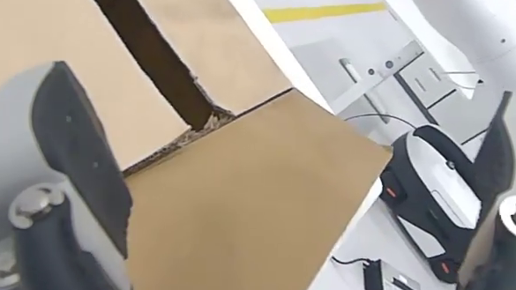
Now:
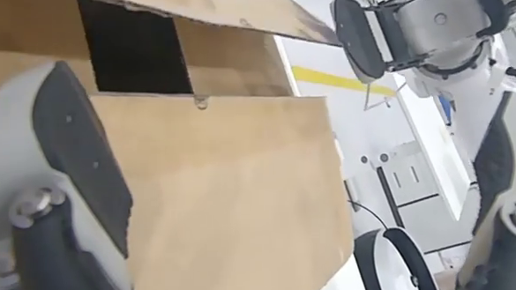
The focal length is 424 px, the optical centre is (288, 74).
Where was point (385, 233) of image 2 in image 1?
[416, 132]
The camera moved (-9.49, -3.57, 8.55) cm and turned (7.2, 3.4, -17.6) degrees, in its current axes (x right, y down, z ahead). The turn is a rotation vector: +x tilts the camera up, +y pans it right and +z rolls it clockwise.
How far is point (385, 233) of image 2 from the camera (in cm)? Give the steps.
Same point in image 1: (416, 132)
Lens distortion: small
Without the rotation = (416, 132) rotated by (-7.2, -3.4, 17.6) degrees = (361, 219)
Shift in x = 361 − 385 = -24 px
Pixels from centre = 361 − 288 = 73 px
Depth = (focal length × move right − pixels from centre × move ahead) ÷ shift = (424 × (-9.49) − 73 × 8.55) ÷ (-24) = (-4023.76 − 624.15) ÷ (-24) = -4647.91 ÷ (-24) = 193.7 cm
